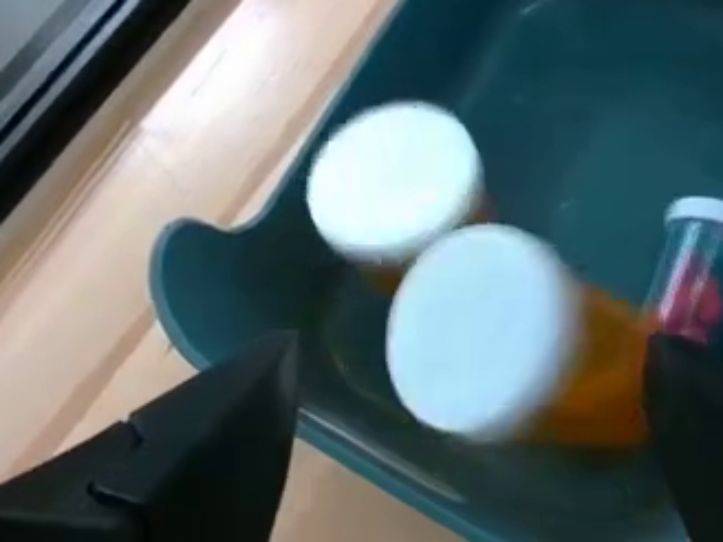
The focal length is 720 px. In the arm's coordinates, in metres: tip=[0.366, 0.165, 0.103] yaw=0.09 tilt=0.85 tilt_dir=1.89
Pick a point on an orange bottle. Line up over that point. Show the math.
Orange bottle: pixel (514, 338)
Spot straight below the gripper: (515, 413)
Gap right in the image ≈ 0.000 m
Gap up in the image ≈ 0.014 m
Image right, in the arm's axes = (cos(yaw), sin(yaw)) = (cos(0.09), sin(0.09)) = (0.996, 0.090)
Image up, in the arm's axes = (-sin(yaw), cos(yaw)) = (-0.090, 0.996)
Move = gap right × image right + gap up × image up = 0.000 × (0.996, 0.090) + 0.014 × (-0.090, 0.996) = (-0.001, 0.014) m
Target = tip + move = (0.366, 0.165) + (-0.001, 0.014) = (0.365, 0.179) m
Distance to move = √((-0.001)² + 0.014²) = 0.014 m
Lined up before moving (within 0.02 m)? 0.014 < 0.02, so yes
